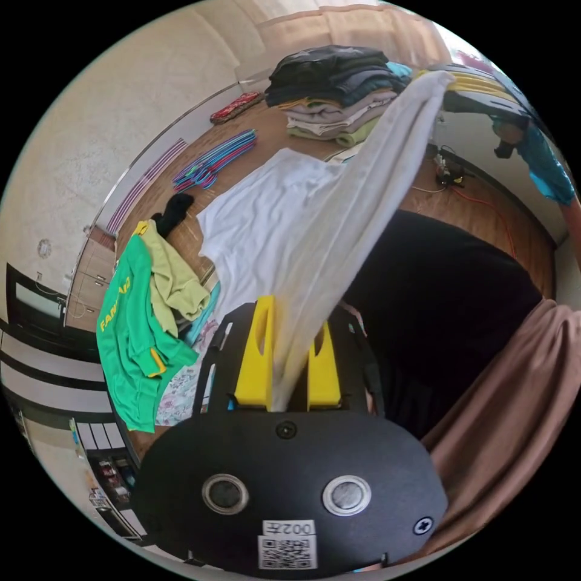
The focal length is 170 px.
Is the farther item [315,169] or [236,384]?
[315,169]

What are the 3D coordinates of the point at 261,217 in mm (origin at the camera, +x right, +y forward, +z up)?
(-70, 358, 175)

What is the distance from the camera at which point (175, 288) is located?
1.173 feet

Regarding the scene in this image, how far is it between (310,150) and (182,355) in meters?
0.698

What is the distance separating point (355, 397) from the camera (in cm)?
5.9

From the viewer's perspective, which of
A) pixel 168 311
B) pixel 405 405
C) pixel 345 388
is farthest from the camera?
pixel 168 311

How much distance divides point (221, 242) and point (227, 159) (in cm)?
53.2

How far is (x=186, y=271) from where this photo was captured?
0.397 m

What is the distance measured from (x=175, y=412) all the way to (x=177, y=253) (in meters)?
0.650

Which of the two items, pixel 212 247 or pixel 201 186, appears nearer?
pixel 212 247

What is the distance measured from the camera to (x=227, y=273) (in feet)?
1.084

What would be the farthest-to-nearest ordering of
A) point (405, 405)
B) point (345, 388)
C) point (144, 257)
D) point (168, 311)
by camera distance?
1. point (144, 257)
2. point (168, 311)
3. point (405, 405)
4. point (345, 388)

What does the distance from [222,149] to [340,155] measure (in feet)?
1.591

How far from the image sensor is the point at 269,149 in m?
0.530

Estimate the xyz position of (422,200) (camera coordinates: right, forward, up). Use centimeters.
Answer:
(85.4, 82.3, 62.2)

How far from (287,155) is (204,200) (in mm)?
342

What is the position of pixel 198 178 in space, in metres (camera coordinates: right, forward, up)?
(-0.366, 0.516, 0.456)

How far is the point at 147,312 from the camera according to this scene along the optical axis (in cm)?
33.4

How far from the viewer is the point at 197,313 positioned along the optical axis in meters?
0.342

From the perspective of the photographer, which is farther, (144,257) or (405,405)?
(144,257)

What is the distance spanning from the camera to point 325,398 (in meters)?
0.060

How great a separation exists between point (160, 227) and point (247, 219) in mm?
459

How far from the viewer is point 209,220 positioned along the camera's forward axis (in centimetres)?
44.2
